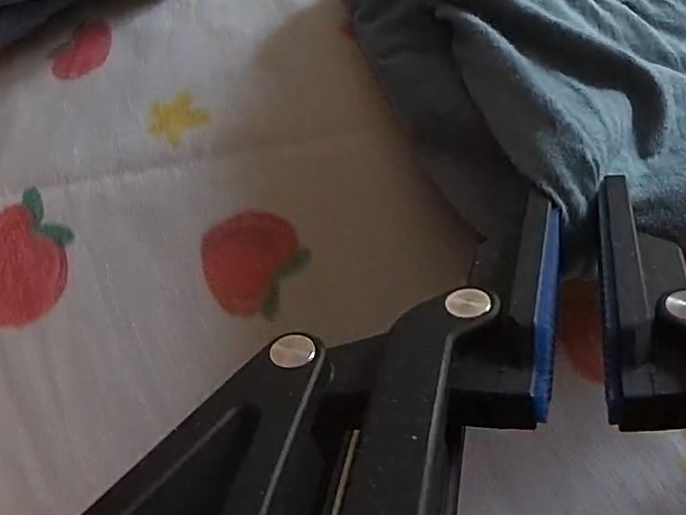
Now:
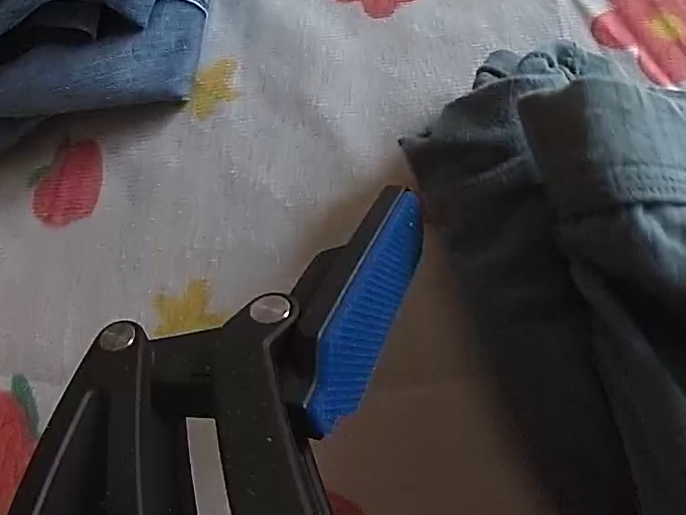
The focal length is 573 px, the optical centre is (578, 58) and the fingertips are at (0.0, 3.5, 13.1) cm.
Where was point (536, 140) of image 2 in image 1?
out of view
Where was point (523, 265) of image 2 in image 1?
[404, 21]
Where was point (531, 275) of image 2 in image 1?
[410, 25]
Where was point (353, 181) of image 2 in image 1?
[301, 19]
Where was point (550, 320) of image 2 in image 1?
[424, 52]
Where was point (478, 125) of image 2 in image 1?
out of view
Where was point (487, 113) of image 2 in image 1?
out of view
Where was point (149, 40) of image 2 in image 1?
out of view
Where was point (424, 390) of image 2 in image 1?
[343, 137]
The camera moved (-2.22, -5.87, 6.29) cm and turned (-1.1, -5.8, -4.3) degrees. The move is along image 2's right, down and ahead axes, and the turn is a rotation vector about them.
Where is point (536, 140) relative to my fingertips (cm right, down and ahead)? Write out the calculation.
Same point in image 1: out of view, so can't triangulate
Estimated depth ≈ 12.4 cm
Right of the camera = (x - centre x) · depth / focal length = (536 - 578) · 12.4 / 573 = -0.9 cm
Down from the camera = (y - centre y) · depth / focal length = (140 - 58) · 12.4 / 573 = 1.8 cm
Offset = (right, down, depth) - fingertips = (-0.9, 1.8, 12.4) - (0.0, 3.5, 13.1) = (-0.9, -1.7, -0.7) cm
Is that point where the fingertips would close? maybe
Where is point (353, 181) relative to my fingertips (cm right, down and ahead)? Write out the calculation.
Same point in image 1: (301, 19)
Lens distortion: too large to triangulate
Estimated depth ≈ 14.4 cm
Right of the camera ≈ -6.1 cm
Down from the camera ≈ 3.3 cm
Offset = (right, down, depth) - fingertips = (-6.1, 3.3, 14.4) - (0.0, 3.5, 13.1) = (-6.1, -0.2, 1.3) cm
Is that point where the fingertips would close? no
